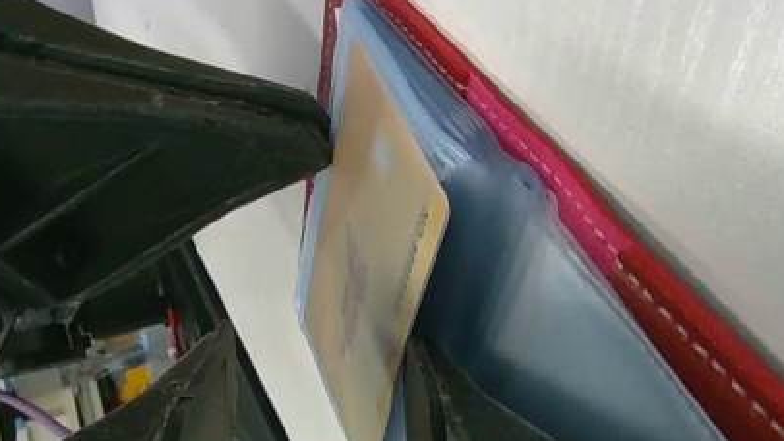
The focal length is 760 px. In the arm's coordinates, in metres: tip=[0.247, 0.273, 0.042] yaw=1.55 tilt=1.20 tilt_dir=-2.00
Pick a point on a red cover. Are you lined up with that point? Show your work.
Red cover: pixel (752, 401)
Spot straight below the gripper: (383, 329)
Error right in the image ≈ 0.070 m
Error up in the image ≈ 0.030 m, after correcting for the viewing angle (in raw pixels, the point is below the landing spot)
Image right, in the arm's axes = (cos(yaw), sin(yaw)) = (cos(1.55), sin(1.55)) = (0.021, 1.000)
Image up, in the arm's axes = (-sin(yaw), cos(yaw)) = (-1.000, 0.021)
Move = error right × image right + error up × image up = 0.070 × (0.021, 1.000) + 0.030 × (-1.000, 0.021) = (-0.029, 0.071) m
Goal = tip + move = (0.247, 0.273) + (-0.029, 0.071) = (0.218, 0.344) m
Distance to move = √((-0.029)² + 0.071²) = 0.077 m
Lined up (within 0.02 m)? 0.077 ≥ 0.02, so no
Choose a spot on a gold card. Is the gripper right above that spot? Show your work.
Gold card: pixel (386, 207)
Spot straight below the gripper: (383, 329)
Error right in the image ≈ -0.003 m
Error up in the image ≈ 0.026 m
Image right, in the arm's axes = (cos(yaw), sin(yaw)) = (cos(1.55), sin(1.55)) = (0.021, 1.000)
Image up, in the arm's axes = (-sin(yaw), cos(yaw)) = (-1.000, 0.021)
Move = error right × image right + error up × image up = -0.003 × (0.021, 1.000) + 0.026 × (-1.000, 0.021) = (-0.026, -0.002) m
Goal = tip + move = (0.247, 0.273) + (-0.026, -0.002) = (0.221, 0.271) m
Distance to move = √((-0.026)² + (-0.002)²) = 0.026 m
Lined up (within 0.02 m)? 0.026 ≥ 0.02, so no
